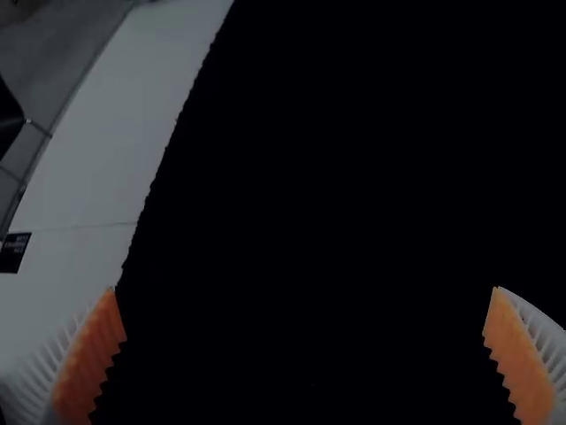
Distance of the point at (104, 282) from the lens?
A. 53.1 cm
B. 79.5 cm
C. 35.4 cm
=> C. 35.4 cm
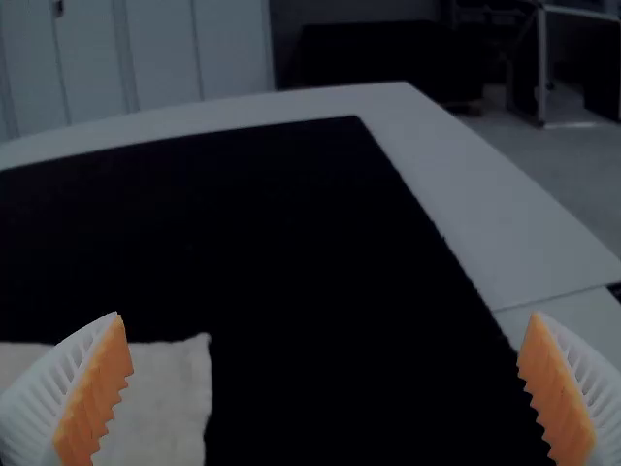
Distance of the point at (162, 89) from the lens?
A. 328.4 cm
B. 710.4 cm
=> A. 328.4 cm
